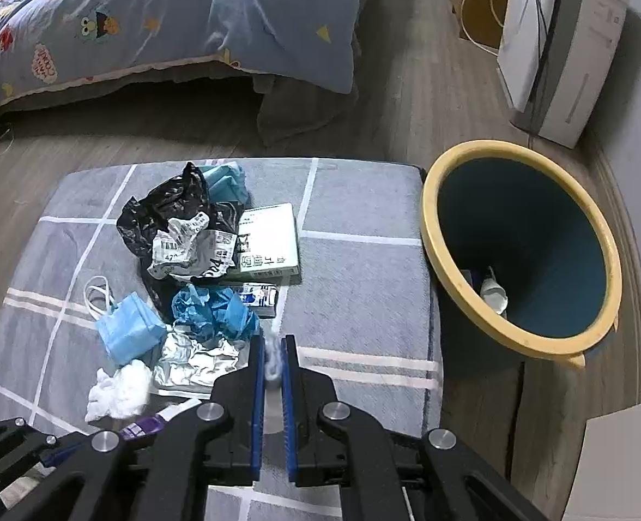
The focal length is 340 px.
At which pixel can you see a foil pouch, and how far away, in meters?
(195,365), 0.259 meters

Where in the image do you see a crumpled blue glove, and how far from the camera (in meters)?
(212, 313), 0.262 meters

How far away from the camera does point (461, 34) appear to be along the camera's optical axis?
1144 millimetres

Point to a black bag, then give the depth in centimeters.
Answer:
[163,221], 29.5 centimeters

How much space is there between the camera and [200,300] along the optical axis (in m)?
0.26

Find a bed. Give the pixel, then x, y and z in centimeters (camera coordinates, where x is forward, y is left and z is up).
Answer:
(195, 8), at (50.8, 23.2, 52.2)

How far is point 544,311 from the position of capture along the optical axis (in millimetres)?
409

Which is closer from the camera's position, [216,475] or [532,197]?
[216,475]

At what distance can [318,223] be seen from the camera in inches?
13.46

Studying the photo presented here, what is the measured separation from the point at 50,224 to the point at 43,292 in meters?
0.11

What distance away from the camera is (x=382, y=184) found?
0.36 metres

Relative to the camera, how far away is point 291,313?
0.29 metres

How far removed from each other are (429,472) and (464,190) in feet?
1.25

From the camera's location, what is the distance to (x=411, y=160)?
71.9cm

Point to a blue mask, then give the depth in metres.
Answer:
(127,327), 0.254 metres

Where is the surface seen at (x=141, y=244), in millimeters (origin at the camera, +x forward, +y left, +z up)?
(284, 168, 16)

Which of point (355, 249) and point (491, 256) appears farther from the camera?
point (491, 256)

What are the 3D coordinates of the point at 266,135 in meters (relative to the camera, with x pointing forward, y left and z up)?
(0.752, 0.122, 0.300)

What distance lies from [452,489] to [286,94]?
753 millimetres

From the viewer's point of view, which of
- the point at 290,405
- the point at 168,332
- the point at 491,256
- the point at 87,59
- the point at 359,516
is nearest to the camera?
the point at 359,516

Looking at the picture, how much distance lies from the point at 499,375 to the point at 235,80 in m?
1.04

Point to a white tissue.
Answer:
(273, 365)

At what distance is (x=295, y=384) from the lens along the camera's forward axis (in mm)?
92
